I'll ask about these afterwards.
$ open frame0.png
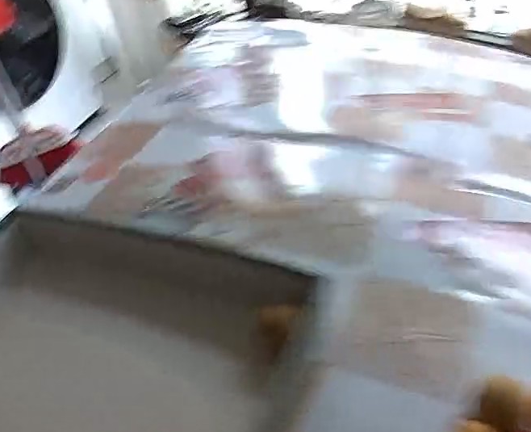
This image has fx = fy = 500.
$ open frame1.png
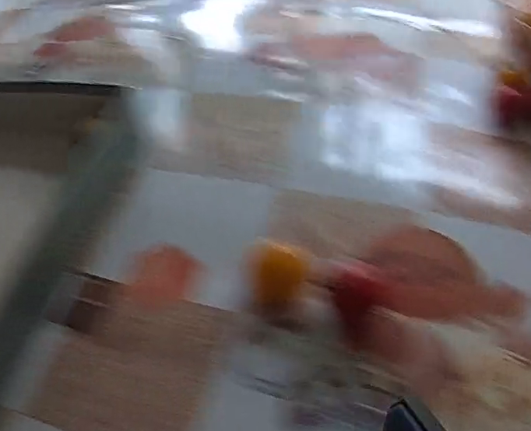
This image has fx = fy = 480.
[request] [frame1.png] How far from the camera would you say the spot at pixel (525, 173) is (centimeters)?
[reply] Roughly 21.7 cm.
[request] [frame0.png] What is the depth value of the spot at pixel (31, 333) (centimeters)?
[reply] Roughly 25.0 cm.
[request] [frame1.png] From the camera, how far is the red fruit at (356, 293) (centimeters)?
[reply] Roughly 16.1 cm.
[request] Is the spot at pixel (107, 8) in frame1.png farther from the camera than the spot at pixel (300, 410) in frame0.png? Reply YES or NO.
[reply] YES.
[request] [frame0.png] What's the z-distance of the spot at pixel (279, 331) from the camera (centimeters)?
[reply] Roughly 21.8 cm.
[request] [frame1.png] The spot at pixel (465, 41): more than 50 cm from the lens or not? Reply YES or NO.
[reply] NO.
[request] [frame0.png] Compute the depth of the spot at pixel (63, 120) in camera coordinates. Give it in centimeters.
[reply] Roughly 158.2 cm.
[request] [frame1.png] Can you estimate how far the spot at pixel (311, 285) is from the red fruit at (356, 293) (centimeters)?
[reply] Roughly 2.7 cm.
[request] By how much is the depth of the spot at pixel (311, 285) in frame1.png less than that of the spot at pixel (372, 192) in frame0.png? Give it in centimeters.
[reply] 14.0 cm.
